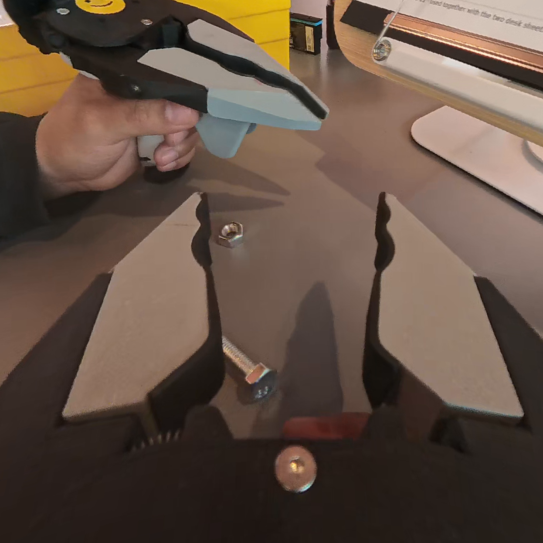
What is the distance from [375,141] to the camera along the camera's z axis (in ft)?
0.93

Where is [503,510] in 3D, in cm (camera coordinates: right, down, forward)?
(3.1, 3.0, 4.9)

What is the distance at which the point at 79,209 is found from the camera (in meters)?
0.28

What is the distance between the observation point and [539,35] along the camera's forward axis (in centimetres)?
14.2

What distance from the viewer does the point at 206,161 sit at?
0.30m

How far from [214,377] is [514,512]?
5.3cm

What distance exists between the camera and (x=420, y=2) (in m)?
0.18

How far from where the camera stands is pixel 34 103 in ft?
1.06

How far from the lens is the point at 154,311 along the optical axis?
3.29 inches

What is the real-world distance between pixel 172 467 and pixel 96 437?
0.02 metres

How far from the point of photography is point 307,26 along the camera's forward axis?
0.38 m

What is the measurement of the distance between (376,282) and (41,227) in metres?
0.27

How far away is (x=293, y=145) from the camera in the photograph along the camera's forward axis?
0.974 ft

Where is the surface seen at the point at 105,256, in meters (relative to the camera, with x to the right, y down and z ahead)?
(-0.112, -0.014, 0.248)

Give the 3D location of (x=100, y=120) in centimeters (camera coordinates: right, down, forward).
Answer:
(-10.4, -9.5, 21.2)
